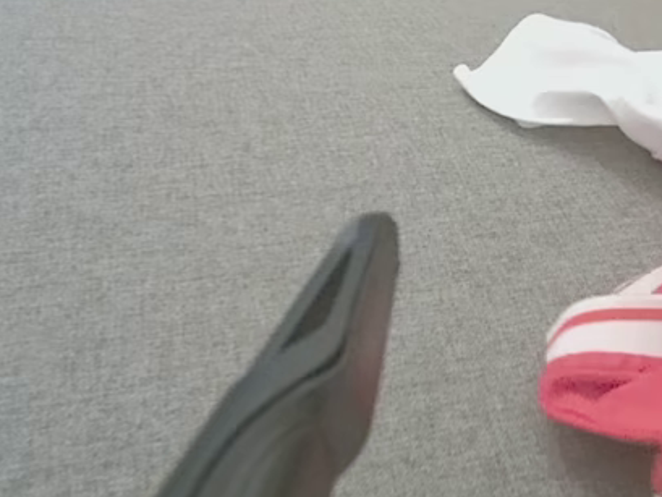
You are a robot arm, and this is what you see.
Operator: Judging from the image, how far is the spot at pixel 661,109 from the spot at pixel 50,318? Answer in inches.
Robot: 7.5 in.
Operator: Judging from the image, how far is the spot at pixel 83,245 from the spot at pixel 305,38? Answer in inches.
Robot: 5.9 in.
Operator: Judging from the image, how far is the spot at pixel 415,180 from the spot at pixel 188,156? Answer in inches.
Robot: 2.9 in.
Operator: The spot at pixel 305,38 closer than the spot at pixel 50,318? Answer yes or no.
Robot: No.
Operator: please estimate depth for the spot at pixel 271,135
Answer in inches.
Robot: 11.4 in.
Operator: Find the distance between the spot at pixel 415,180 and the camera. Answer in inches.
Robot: 10.6 in.
